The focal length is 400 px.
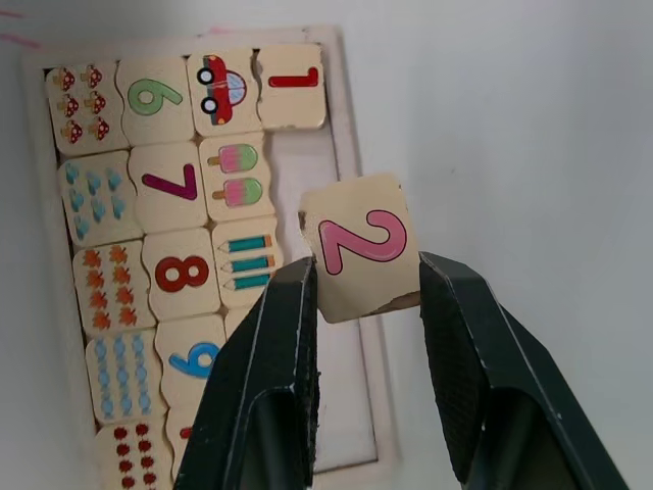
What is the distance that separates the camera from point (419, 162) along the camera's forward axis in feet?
0.588

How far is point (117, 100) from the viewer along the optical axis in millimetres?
161

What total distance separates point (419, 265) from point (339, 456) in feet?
0.396

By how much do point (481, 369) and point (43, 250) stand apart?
171 millimetres

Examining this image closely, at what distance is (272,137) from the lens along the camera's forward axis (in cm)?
16.8

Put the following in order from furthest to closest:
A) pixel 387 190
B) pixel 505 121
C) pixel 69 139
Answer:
pixel 505 121, pixel 69 139, pixel 387 190

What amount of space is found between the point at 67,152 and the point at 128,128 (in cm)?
2.5

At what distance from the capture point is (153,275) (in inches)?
6.43

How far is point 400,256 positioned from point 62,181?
0.141 m

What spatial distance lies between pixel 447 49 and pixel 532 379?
0.536 feet

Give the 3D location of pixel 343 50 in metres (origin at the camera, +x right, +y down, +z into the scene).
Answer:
(0.009, -0.085, 0.175)

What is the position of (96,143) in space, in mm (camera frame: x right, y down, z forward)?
(-91, -41, 161)

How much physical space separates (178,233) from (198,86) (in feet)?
0.200

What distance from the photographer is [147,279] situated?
6.43 inches

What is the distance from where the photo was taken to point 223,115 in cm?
16.5

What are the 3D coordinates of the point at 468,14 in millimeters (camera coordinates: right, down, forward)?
(67, -105, 181)

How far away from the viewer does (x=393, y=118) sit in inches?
6.99

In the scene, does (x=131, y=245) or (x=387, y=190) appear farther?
(x=131, y=245)

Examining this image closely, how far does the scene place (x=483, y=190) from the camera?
0.183 meters

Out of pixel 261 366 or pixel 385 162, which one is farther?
pixel 385 162

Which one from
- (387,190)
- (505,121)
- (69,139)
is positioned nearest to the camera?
(387,190)

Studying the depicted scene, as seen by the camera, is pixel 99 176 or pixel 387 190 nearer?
pixel 387 190

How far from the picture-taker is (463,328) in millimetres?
69
